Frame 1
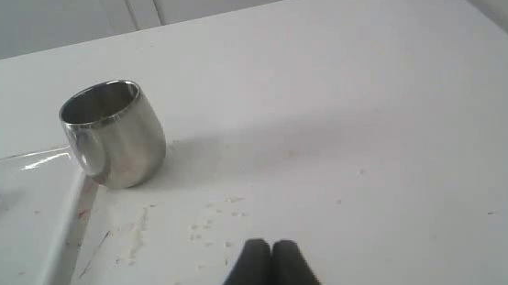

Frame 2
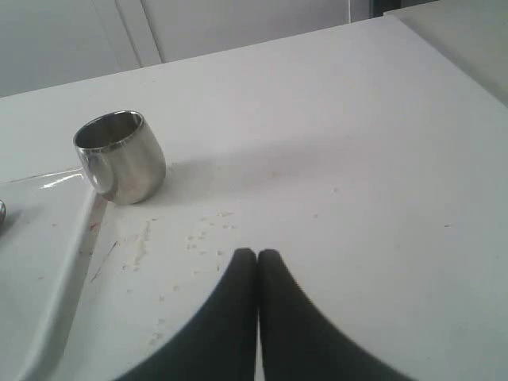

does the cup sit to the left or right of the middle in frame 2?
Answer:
left
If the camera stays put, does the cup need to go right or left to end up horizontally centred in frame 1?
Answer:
right
